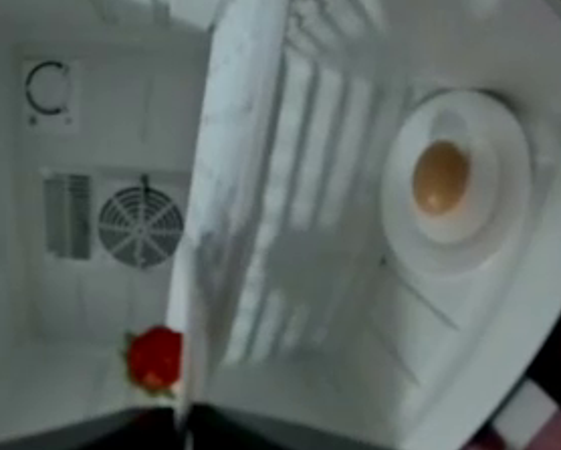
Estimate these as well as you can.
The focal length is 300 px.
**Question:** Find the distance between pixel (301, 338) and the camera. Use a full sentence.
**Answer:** The distance from the camera to pixel (301, 338) is 378mm.

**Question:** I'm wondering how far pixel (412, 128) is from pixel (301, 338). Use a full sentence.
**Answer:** Measured point to point, pixel (301, 338) and pixel (412, 128) are 264mm apart.

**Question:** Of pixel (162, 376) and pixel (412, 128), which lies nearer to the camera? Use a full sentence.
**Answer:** Comparing pixel (162, 376) with pixel (412, 128), the nearer to the camera is pixel (162, 376).

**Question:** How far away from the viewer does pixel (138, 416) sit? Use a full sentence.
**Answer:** Pixel (138, 416) sits 79mm from the camera.

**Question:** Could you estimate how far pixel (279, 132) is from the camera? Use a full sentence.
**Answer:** From the viewpoint of this photo, pixel (279, 132) is 286mm away.

